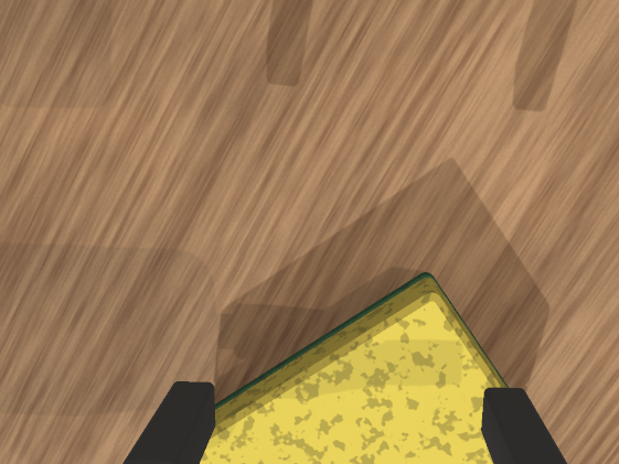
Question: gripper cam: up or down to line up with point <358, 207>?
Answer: up

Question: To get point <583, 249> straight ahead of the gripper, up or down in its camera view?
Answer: up

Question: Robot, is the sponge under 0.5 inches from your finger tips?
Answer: no

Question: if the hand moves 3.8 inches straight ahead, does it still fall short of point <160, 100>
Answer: no

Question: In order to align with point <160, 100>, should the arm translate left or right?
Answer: left

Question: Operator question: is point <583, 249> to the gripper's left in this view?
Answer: no

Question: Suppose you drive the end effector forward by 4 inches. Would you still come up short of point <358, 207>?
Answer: no

